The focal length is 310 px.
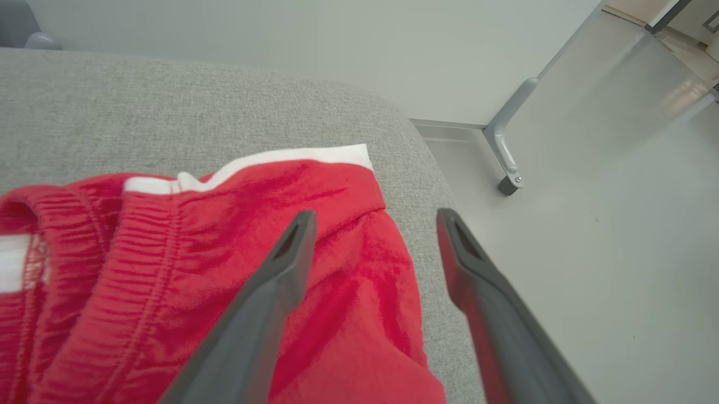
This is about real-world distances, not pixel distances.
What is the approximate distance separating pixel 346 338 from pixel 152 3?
21.79 inches

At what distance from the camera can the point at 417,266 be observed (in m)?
0.198

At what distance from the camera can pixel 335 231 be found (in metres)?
0.159

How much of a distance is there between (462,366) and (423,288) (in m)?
0.046

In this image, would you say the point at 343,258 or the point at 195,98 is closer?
the point at 343,258

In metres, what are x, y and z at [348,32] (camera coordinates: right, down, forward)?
(-0.021, -0.311, 0.558)

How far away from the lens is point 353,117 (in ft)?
0.894

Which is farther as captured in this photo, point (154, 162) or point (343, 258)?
point (154, 162)

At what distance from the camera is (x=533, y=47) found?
2.268 feet

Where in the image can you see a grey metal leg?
(503, 152)

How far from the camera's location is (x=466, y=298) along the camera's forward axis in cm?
8.2

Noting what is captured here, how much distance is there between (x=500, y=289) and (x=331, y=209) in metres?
0.101

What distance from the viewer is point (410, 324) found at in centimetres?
15.2

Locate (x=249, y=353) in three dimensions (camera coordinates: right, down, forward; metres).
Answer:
(-0.023, 0.032, 0.065)

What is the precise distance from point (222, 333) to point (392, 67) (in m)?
0.670

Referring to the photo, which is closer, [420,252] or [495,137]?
[420,252]

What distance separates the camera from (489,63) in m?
0.705

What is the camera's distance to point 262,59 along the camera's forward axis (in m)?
0.560
